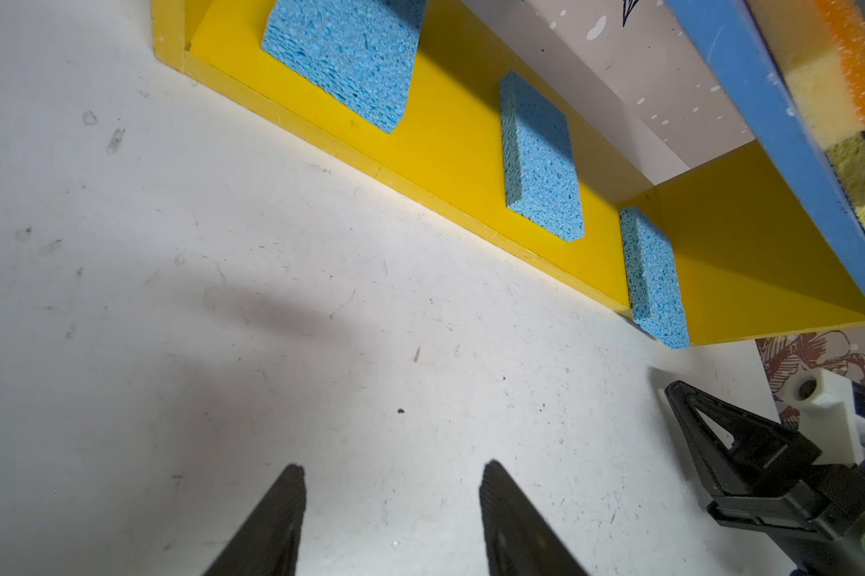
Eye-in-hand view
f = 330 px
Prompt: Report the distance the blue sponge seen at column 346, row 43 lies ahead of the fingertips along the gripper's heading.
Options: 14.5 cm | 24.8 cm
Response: 14.5 cm

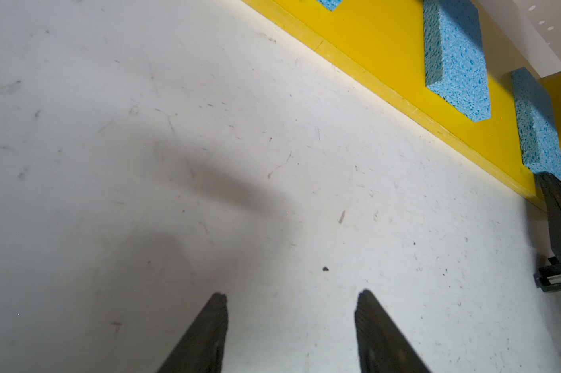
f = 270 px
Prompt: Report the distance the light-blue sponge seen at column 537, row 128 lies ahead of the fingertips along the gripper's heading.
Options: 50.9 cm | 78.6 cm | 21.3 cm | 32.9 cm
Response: 21.3 cm

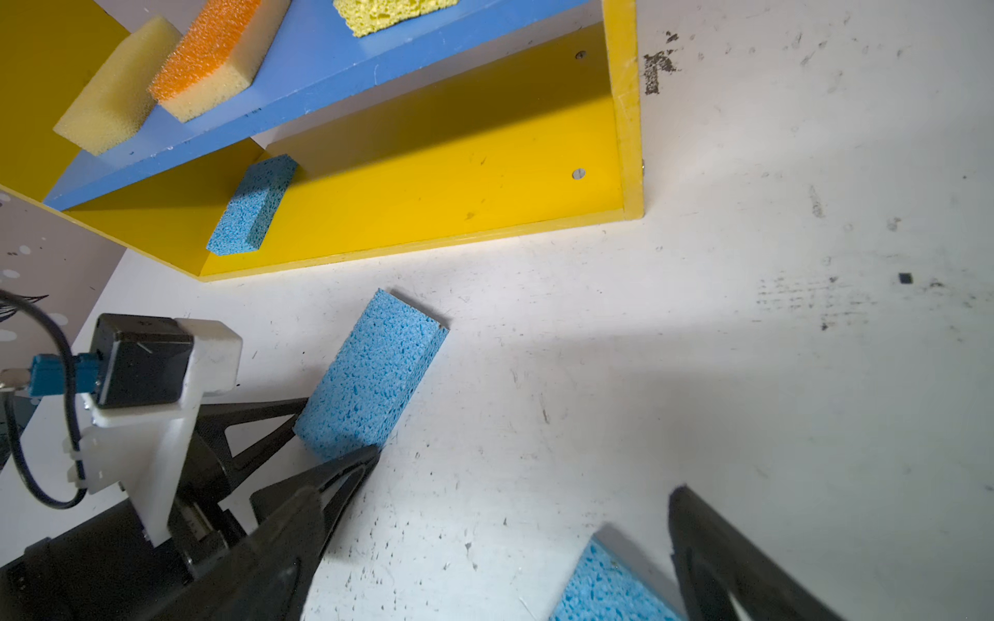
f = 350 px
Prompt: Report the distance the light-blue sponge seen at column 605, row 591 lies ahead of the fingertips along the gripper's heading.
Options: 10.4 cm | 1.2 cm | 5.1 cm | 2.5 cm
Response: 2.5 cm

